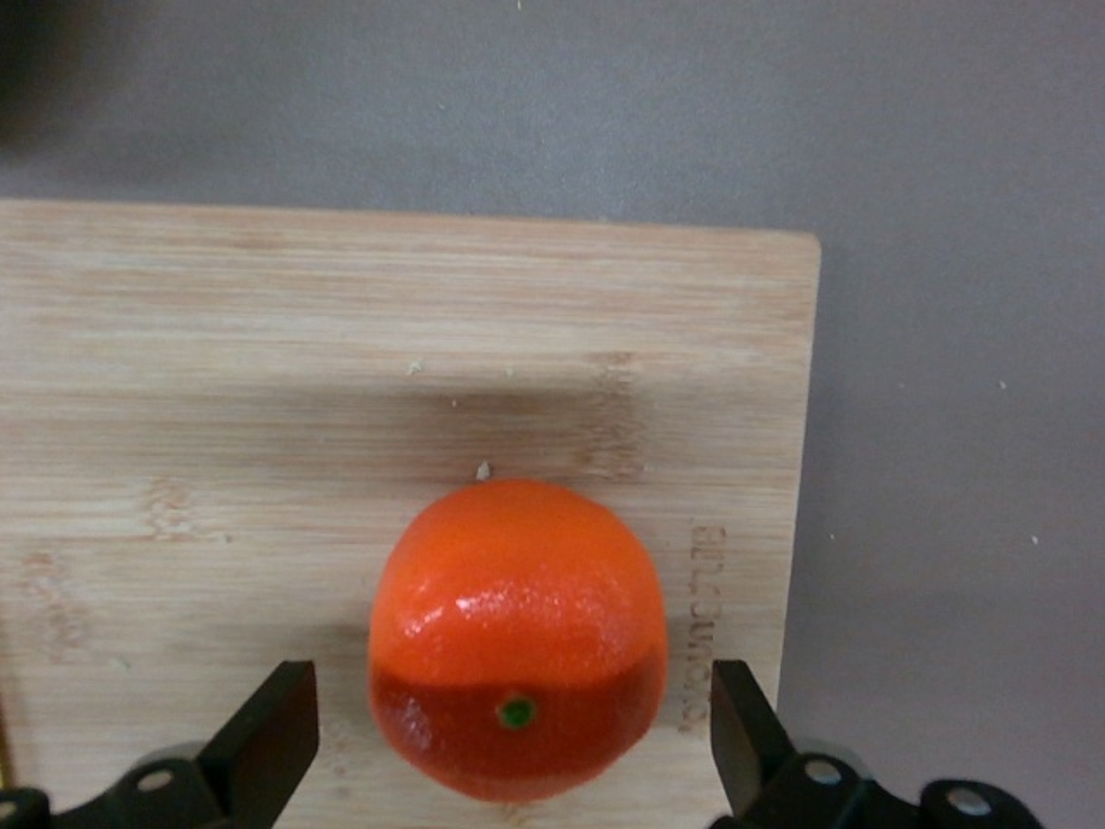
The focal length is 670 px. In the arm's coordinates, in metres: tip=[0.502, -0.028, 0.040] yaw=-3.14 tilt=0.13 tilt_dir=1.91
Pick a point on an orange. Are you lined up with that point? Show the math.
Orange: pixel (520, 605)
Where the gripper would land: (516, 674)
Gap right in the picture ≈ 0.002 m
Gap up in the picture ≈ 0.029 m
Picture right, in the arm's axes = (cos(yaw), sin(yaw)) = (cos(-3.14), sin(-3.14)) = (-1.000, -0.002)
Picture up, in the arm's axes = (-sin(yaw), cos(yaw)) = (0.002, -1.000)
Move = gap right × picture right + gap up × picture up = 0.002 × (-1.000, -0.002) + 0.029 × (0.002, -1.000) = (-0.002, -0.029) m
Target = tip + move = (0.502, -0.028) + (-0.002, -0.029) = (0.500, -0.057) m
Distance to move = √((-0.002)² + (-0.029)²) = 0.029 m
Lined up (within 0.02 m)? 0.029 ≥ 0.02, so no
